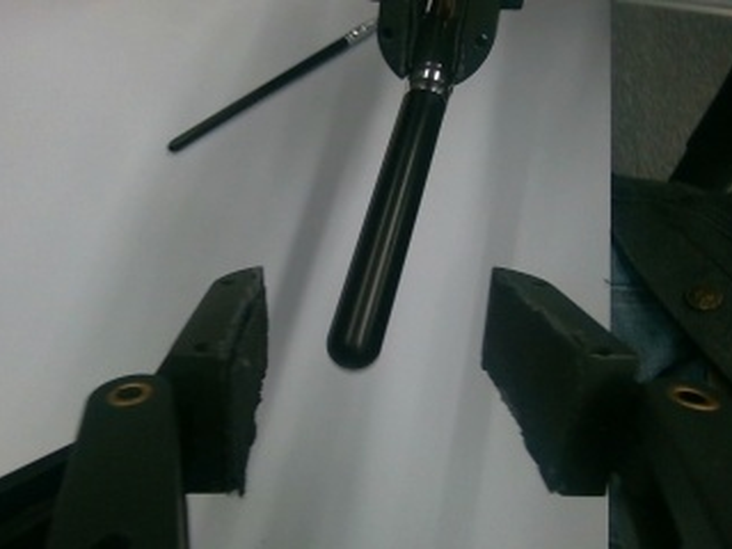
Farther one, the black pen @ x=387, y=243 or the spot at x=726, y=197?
Out of the black pen @ x=387, y=243 and the spot at x=726, y=197, the one further from the camera is the spot at x=726, y=197.
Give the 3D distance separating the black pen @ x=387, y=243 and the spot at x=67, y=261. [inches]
In the real scene, the black pen @ x=387, y=243 and the spot at x=67, y=261 are separated by 7.1 inches, point to point.
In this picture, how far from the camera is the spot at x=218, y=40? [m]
Measured from the camera, the spot at x=218, y=40 is 0.276 metres away.
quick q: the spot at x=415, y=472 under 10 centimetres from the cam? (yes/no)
no
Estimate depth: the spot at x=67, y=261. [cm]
The range from the camera to the spot at x=67, y=261 is 22.2 centimetres.
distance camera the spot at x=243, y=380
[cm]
In this image, the depth of the spot at x=243, y=380 is roughly 7.7 centimetres.
